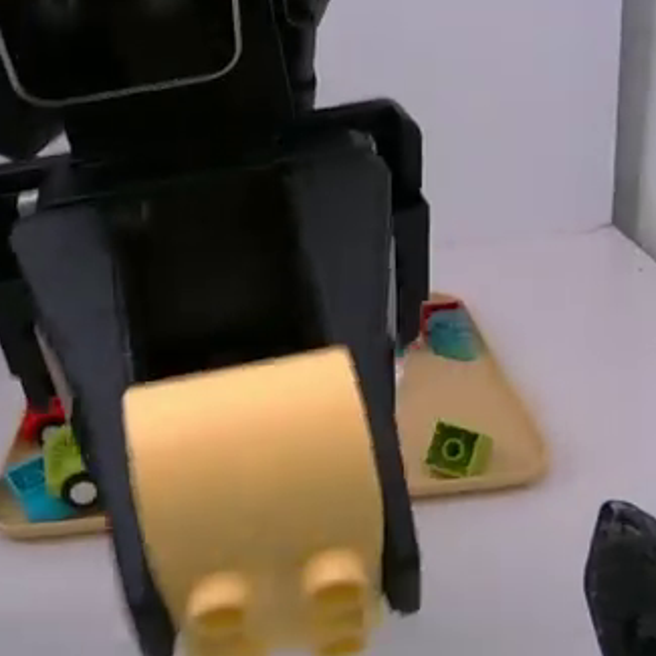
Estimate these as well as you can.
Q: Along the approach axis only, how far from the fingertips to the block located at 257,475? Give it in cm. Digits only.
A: 1.2
